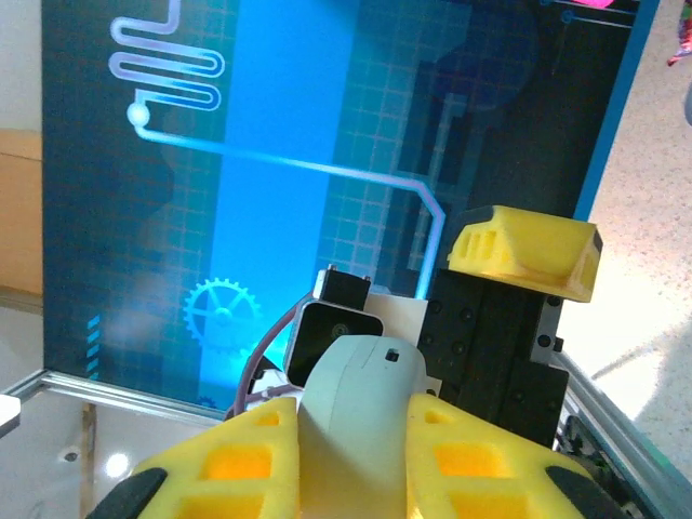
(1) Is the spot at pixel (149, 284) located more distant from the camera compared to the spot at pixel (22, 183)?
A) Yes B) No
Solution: B
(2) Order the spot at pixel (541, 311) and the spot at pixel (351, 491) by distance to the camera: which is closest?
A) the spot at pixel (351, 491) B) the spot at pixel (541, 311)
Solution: A
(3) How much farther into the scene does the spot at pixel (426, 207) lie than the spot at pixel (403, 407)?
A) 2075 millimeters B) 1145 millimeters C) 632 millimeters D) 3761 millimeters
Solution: C
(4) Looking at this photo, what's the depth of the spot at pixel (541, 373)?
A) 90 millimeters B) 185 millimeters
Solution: B
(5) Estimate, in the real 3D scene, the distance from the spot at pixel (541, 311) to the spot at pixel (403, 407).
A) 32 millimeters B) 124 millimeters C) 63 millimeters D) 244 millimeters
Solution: B
